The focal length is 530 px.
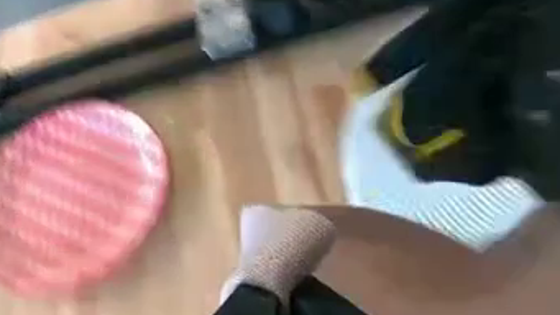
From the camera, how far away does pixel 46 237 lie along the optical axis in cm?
50.7

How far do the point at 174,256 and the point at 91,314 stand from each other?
0.092 m

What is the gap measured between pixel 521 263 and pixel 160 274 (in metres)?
0.298

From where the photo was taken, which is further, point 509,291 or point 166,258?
point 166,258

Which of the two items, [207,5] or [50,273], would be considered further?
[207,5]

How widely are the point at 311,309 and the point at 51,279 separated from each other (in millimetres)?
460

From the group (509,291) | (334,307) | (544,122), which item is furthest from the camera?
(509,291)

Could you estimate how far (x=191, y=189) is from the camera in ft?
1.675

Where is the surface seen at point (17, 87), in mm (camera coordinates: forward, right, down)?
(617, -315, -84)

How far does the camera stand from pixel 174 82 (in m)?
0.589

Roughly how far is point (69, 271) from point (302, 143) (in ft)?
0.824

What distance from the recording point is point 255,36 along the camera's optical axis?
0.569m

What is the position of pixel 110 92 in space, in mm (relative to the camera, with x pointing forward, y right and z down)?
(591, -191, -73)

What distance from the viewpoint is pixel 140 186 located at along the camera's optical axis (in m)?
0.515

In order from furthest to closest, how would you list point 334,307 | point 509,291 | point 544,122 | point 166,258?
point 166,258 → point 509,291 → point 544,122 → point 334,307

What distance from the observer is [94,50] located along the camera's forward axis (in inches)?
24.55

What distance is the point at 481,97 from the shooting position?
0.213m

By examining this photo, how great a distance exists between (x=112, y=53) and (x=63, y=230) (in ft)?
0.728

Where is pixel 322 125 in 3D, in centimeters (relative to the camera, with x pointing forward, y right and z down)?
(52.0, 3.9, -3.0)

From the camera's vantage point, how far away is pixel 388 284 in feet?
1.387

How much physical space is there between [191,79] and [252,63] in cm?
6.9

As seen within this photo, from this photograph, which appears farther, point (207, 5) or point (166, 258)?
point (207, 5)

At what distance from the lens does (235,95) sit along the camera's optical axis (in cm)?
56.1
